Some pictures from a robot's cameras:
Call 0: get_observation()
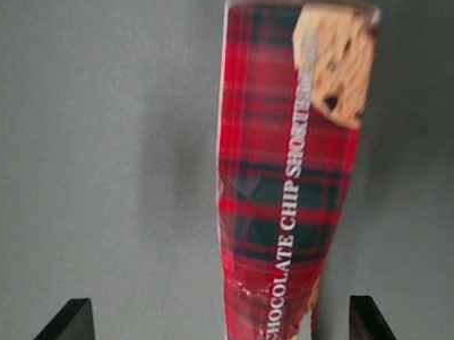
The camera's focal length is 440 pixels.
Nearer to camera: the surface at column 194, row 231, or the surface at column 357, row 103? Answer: surface at column 357, row 103
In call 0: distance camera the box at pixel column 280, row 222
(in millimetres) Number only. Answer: 139
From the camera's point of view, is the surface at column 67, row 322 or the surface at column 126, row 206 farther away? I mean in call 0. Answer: surface at column 126, row 206
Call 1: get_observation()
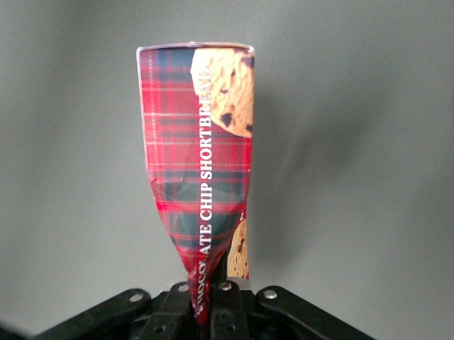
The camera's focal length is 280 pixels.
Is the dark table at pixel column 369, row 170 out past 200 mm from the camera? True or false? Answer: true
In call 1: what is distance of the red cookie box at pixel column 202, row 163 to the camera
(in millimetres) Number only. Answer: 96
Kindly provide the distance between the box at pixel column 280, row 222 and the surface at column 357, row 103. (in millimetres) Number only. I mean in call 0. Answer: 44
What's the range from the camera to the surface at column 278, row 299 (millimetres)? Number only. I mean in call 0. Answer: 149
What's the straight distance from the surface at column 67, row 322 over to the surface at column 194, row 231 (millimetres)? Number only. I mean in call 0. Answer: 101
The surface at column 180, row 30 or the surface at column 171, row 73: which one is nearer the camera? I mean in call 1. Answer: surface at column 171, row 73
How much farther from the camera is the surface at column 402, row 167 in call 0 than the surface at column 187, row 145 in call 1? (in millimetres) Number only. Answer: 108
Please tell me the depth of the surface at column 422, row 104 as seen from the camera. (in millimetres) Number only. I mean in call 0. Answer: 193
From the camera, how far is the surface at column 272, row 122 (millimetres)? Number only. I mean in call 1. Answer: 259
